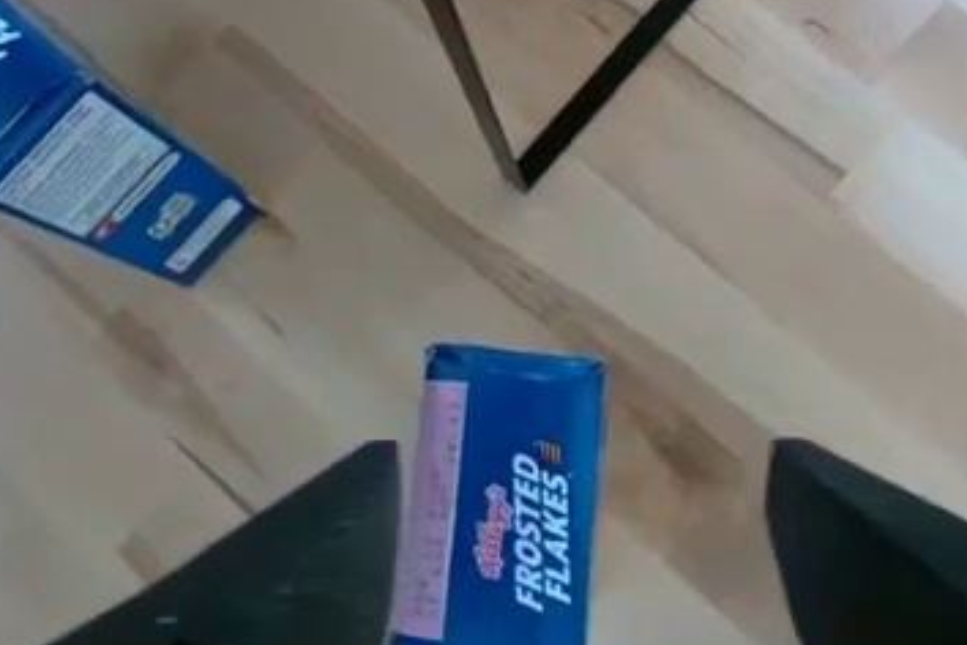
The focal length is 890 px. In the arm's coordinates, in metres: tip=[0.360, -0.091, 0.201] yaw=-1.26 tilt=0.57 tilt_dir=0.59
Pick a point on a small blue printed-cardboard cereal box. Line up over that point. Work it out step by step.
Small blue printed-cardboard cereal box: pixel (506, 515)
Going straight down, the gripper lands at: (655, 492)
Offset right in the image ≈ -0.027 m
Offset up in the image ≈ -0.005 m
Image right, in the arm's axes = (cos(yaw), sin(yaw)) = (cos(-1.26), sin(-1.26)) = (0.306, -0.952)
Image up, in the arm's axes = (-sin(yaw), cos(yaw)) = (0.952, 0.306)
Move = offset right · image right + offset up · image up = -0.027 · (0.306, -0.952) + (-0.005) · (0.952, 0.306) = (-0.013, 0.024) m
New position = tip + move = (0.360, -0.091) + (-0.013, 0.024) = (0.347, -0.067) m
Distance to move = √((-0.013)² + 0.024²) = 0.027 m
Lined up before the move (within 0.02 m)? 0.027 ≥ 0.02, so no
